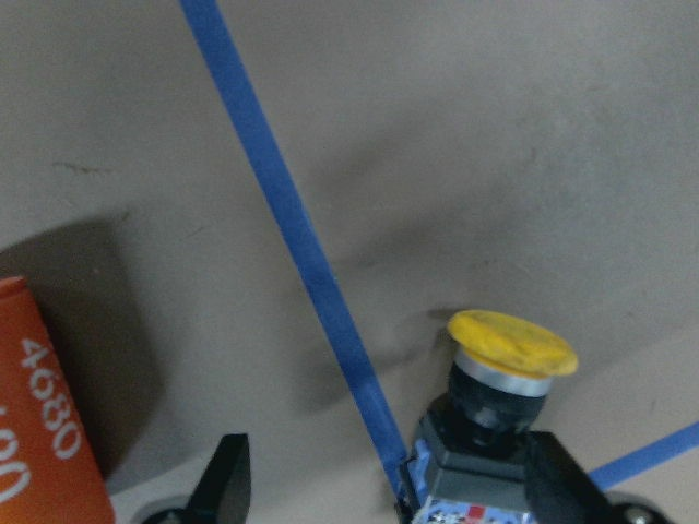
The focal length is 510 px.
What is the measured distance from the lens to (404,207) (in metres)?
0.165

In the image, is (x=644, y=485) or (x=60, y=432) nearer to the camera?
(x=60, y=432)

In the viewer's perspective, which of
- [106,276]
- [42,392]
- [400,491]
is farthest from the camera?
[400,491]

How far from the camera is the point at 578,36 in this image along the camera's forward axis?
6.40 inches

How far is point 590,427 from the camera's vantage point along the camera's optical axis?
186 mm

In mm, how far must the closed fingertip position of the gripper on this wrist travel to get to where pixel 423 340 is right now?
36

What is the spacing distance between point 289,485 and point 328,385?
0.038 m

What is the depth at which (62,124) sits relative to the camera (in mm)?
149

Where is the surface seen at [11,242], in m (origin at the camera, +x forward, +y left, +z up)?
(0.153, 0.104, 0.006)

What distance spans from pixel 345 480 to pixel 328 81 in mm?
135

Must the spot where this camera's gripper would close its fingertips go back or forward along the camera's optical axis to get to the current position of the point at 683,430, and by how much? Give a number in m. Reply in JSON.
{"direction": "forward", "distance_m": 0.031}

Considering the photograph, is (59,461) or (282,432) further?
(282,432)

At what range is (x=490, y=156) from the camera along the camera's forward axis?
166mm

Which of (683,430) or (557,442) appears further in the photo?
(683,430)

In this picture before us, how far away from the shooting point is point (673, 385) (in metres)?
0.188

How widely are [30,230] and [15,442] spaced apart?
6.3cm

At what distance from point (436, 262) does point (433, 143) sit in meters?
0.039

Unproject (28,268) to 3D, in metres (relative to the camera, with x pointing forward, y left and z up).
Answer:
(0.154, 0.100, -0.002)

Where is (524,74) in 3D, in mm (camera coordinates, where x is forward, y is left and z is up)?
(163, -55, 60)

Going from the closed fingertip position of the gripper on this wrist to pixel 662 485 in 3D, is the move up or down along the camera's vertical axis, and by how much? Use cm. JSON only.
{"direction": "down", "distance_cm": 2.8}

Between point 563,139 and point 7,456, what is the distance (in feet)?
0.600

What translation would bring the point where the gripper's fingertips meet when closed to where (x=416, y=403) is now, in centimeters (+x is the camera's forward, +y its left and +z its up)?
(1.6, -1.0, 0.9)

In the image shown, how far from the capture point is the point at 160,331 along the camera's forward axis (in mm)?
162

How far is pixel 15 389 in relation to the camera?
0.126 meters

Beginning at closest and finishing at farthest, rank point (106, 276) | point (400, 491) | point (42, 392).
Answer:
point (42, 392)
point (106, 276)
point (400, 491)

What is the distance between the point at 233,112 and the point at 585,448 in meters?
0.172

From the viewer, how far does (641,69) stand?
0.167 m
